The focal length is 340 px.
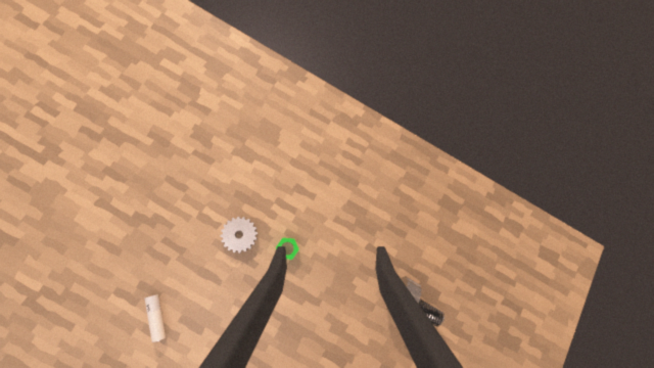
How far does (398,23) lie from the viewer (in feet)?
4.97

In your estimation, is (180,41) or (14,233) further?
(180,41)

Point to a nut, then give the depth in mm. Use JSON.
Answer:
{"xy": [294, 246], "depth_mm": 422}

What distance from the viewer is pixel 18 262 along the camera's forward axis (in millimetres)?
393

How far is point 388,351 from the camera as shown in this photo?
1.395 ft

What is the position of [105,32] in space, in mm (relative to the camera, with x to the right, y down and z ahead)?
(-299, -205, 459)

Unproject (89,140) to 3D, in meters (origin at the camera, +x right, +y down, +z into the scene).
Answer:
(-0.300, -0.055, 0.429)

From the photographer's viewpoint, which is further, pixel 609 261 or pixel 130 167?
pixel 609 261

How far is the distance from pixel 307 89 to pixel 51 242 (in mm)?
368

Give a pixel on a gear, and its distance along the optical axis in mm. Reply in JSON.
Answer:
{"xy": [232, 232], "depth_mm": 418}

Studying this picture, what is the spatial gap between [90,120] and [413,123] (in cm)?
120.8

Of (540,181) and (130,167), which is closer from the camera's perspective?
(130,167)

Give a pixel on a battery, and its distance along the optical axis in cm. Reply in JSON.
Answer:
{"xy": [154, 318], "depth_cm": 38.7}

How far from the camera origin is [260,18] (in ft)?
4.70

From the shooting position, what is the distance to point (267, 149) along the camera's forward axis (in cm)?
45.6

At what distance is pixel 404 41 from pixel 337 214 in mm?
1286

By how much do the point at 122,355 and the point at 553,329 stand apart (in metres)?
0.54

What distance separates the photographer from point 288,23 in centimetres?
144.5

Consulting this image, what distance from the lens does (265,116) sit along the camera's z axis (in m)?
0.47

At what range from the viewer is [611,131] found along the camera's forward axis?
60.81 inches
